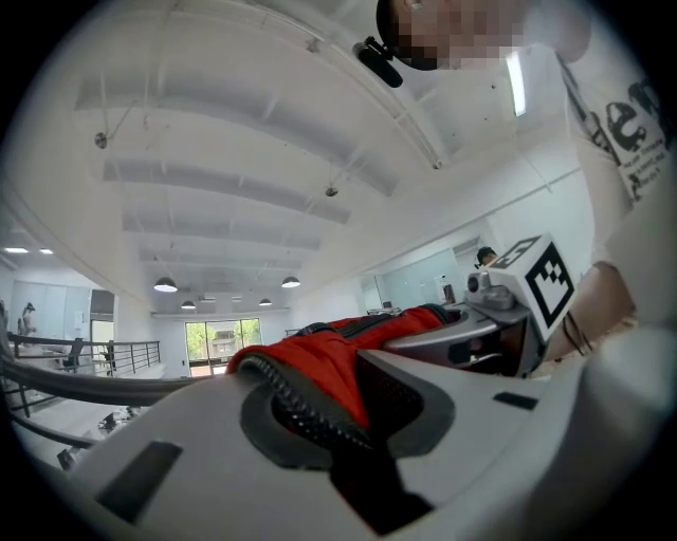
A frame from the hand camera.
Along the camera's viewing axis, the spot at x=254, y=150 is 1.99 meters out.
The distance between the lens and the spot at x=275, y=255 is 5.07 meters.
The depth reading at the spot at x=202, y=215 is 2.85 meters.
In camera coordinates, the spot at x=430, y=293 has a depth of 4.77 meters.
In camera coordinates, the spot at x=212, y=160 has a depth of 1.87 meters.
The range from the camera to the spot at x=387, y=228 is 3.62 meters.
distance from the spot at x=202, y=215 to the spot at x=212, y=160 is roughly 1.54 meters
